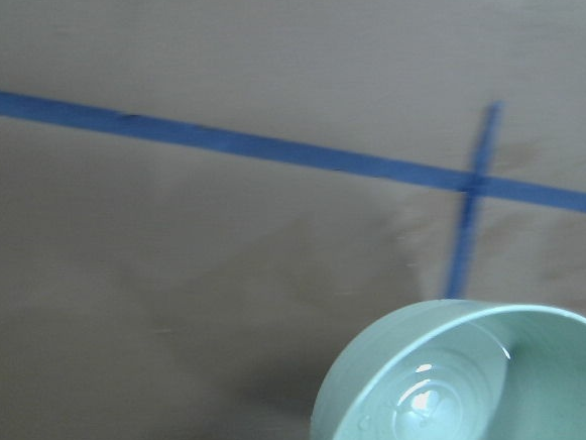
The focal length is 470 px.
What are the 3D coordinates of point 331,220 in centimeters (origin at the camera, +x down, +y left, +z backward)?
(0.0, -1.7, -21.5)

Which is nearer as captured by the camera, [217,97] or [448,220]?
[217,97]

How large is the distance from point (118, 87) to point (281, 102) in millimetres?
68

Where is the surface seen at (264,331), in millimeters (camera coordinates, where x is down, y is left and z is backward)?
(51, 13, -213)

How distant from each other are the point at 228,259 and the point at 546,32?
184 mm

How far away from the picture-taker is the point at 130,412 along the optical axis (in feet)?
0.659

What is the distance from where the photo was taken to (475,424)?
0.204 meters

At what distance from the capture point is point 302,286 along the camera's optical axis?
0.704 feet

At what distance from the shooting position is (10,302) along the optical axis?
18.9 centimetres

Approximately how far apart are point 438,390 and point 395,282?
0.167 ft

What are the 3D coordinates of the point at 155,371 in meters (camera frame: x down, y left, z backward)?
(0.067, 0.060, -0.203)

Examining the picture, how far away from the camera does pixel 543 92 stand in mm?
229

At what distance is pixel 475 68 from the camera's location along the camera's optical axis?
22.0 cm

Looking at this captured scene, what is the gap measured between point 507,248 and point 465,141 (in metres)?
0.057

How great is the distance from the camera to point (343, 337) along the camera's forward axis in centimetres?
22.1

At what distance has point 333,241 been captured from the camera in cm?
21.6

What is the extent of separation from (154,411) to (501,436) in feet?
0.495

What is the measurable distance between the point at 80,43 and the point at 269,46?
7.6 cm

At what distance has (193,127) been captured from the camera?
7.81 inches

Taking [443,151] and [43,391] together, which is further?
[443,151]

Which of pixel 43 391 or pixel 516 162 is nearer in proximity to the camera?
pixel 43 391
